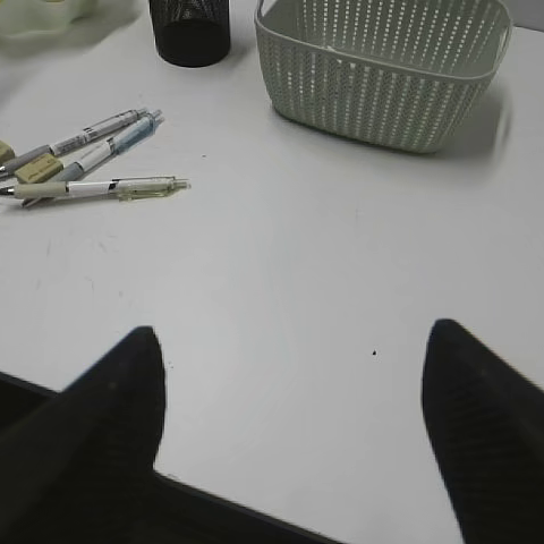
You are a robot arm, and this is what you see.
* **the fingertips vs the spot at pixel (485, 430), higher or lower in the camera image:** higher
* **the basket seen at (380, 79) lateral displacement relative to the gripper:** 7.1 centimetres to the right
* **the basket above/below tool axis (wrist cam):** 1.5 centimetres up
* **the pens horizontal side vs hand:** left
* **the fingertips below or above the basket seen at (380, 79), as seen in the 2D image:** below
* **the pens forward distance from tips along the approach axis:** 34.8 centimetres
